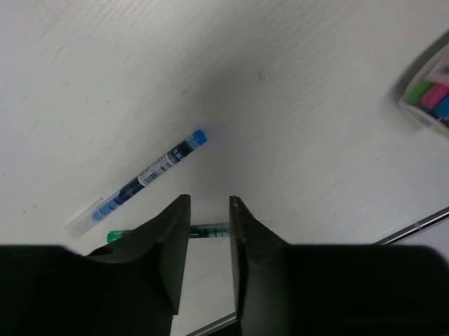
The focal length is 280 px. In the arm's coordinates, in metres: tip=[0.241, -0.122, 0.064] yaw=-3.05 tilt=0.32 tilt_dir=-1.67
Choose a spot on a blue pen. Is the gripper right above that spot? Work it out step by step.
Blue pen: pixel (140, 178)
Going straight down, the gripper lands at: (207, 151)
Gap right in the image ≈ -0.049 m
Gap up in the image ≈ -0.020 m
Image right, in the arm's axes = (cos(yaw), sin(yaw)) = (cos(-3.05), sin(-3.05)) = (-0.996, -0.091)
Image up, in the arm's axes = (-sin(yaw), cos(yaw)) = (0.091, -0.996)
Move = gap right · image right + gap up · image up = -0.049 · (-0.996, -0.091) + (-0.020) · (0.091, -0.996) = (0.047, 0.024) m
Goal = tip + move = (0.241, -0.122) + (0.047, 0.024) = (0.288, -0.098) m
Length of the move = √(0.047² + 0.024²) = 0.053 m
Lined up (within 0.02 m)? 0.053 ≥ 0.02, so no
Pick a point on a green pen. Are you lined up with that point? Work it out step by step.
Green pen: pixel (203, 230)
Going straight down, the gripper lands at: (207, 151)
Gap right in the image ≈ -0.005 m
Gap up in the image ≈ -0.079 m
Image right, in the arm's axes = (cos(yaw), sin(yaw)) = (cos(-3.05), sin(-3.05)) = (-0.996, -0.091)
Image up, in the arm's axes = (-sin(yaw), cos(yaw)) = (0.091, -0.996)
Move = gap right · image right + gap up · image up = -0.005 · (-0.996, -0.091) + (-0.079) · (0.091, -0.996) = (-0.002, 0.079) m
Goal = tip + move = (0.241, -0.122) + (-0.002, 0.079) = (0.239, -0.043) m
Length of the move = √((-0.002)² + 0.079²) = 0.079 m
Lined up (within 0.02 m)? 0.079 ≥ 0.02, so no
